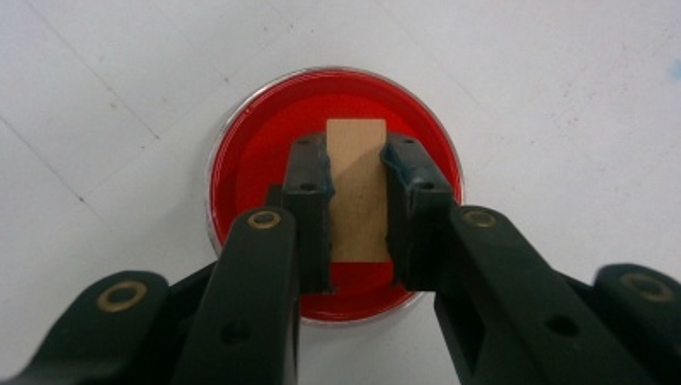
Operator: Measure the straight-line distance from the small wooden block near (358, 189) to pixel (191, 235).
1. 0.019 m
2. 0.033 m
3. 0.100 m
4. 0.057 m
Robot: 4. 0.057 m
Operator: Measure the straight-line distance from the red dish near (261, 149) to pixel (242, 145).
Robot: 0.006 m
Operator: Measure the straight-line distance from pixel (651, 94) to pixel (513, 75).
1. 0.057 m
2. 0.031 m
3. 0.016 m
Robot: 1. 0.057 m
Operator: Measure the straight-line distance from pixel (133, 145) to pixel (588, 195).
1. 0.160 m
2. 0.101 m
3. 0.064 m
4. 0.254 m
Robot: 1. 0.160 m
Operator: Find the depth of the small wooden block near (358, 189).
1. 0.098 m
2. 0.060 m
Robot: 1. 0.098 m
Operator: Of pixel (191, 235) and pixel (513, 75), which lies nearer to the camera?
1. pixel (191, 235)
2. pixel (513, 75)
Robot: 1. pixel (191, 235)
